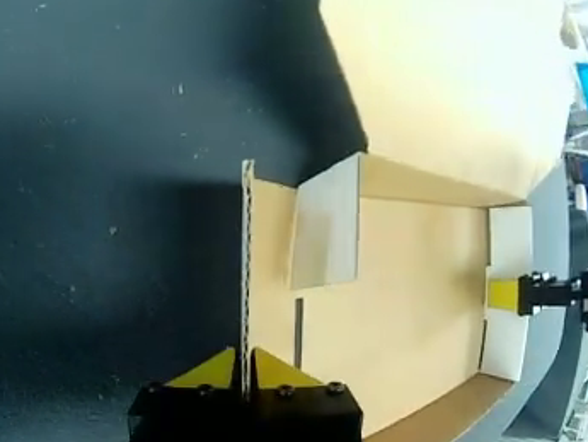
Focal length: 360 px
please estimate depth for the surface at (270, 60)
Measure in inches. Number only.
5.9
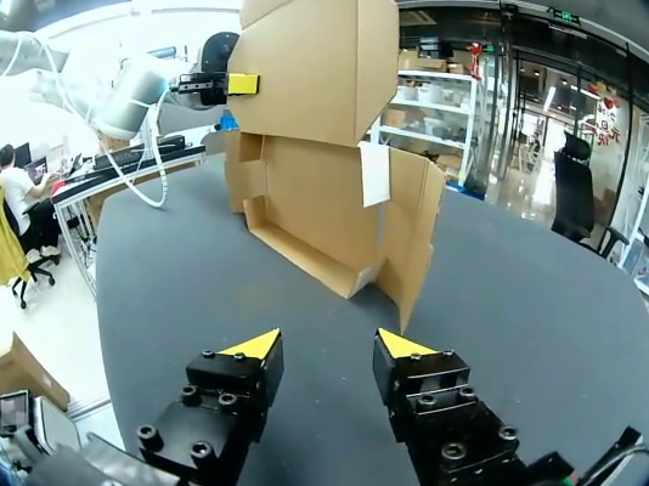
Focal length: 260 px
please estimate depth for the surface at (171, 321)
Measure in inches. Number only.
7.9
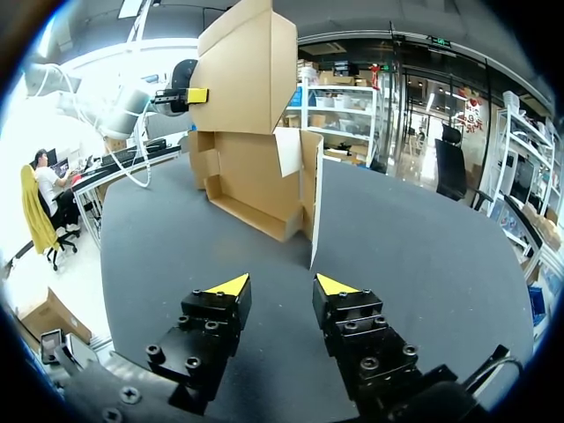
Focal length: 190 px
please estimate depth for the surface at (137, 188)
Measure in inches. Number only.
16.3
